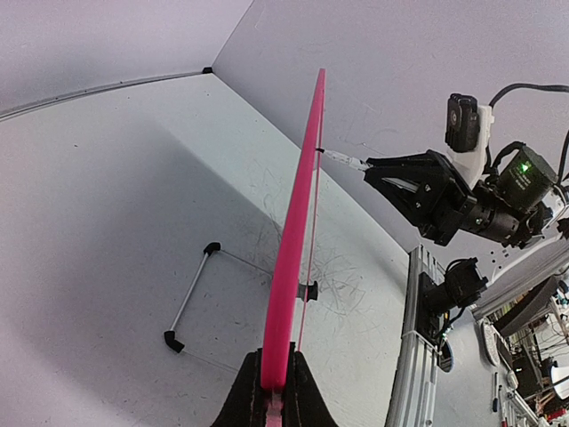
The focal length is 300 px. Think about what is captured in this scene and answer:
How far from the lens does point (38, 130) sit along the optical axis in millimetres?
325

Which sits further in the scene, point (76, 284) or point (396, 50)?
point (396, 50)

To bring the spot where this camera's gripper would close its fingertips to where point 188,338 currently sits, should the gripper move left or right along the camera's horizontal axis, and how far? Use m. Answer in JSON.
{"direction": "left", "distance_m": 0.095}

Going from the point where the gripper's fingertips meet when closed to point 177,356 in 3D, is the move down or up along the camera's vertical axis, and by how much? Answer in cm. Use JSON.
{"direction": "down", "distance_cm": 10.1}

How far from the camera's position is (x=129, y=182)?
1.237 feet

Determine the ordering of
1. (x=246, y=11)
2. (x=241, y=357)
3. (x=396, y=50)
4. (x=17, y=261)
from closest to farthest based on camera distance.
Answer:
(x=17, y=261) < (x=241, y=357) < (x=396, y=50) < (x=246, y=11)

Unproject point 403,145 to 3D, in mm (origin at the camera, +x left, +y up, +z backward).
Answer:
(-299, 148, -664)

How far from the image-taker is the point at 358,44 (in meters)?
0.609

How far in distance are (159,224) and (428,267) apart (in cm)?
65.0

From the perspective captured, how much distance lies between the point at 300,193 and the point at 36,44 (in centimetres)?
47.5

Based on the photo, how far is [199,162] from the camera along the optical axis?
488mm

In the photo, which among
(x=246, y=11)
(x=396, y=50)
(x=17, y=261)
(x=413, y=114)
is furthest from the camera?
(x=246, y=11)

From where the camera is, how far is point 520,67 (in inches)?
18.46

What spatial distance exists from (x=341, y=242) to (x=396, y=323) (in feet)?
0.632

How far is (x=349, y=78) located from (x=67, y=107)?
58.8 cm

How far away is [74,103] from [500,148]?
86.6 centimetres

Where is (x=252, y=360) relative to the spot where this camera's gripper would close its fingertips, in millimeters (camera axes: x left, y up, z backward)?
(8, 7, 12)

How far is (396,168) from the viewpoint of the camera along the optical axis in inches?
11.11

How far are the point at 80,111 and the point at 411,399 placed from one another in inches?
27.84

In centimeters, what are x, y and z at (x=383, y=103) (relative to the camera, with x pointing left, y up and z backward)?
(-24.7, 24.1, -64.4)

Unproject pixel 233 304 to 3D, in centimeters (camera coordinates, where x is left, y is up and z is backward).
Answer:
(5.3, -11.9, -35.7)

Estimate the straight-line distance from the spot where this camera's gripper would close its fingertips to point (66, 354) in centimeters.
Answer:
24.0

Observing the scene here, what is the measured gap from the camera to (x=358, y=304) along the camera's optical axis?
0.493 meters

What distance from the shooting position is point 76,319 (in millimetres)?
236

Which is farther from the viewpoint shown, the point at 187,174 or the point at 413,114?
the point at 413,114

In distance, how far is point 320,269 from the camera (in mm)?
493
